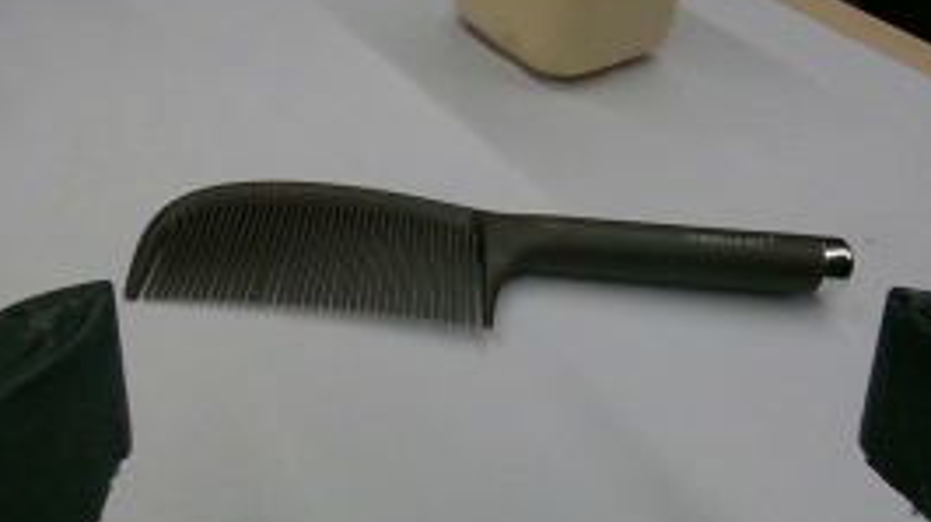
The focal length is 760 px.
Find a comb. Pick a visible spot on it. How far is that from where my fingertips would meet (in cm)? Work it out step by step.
Where the fingertips would meet: pixel (489, 306), depth ~ 11.2 cm
Comb: pixel (285, 243), depth ~ 23.0 cm
Ahead = object depth - fingertip depth = 23.0 - 11.2 = 11.8 cm
Right of the fingertips ~ -5.2 cm
Down from the fingertips ~ -1.2 cm
Distance = sqrt(ahead**2 + right**2 + down**2) = sqrt(11.8**2 + (-5.2)**2 + (-1.2)**2) = 13.0 cm
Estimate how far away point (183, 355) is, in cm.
20.4
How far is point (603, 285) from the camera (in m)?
0.242
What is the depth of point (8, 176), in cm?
24.8
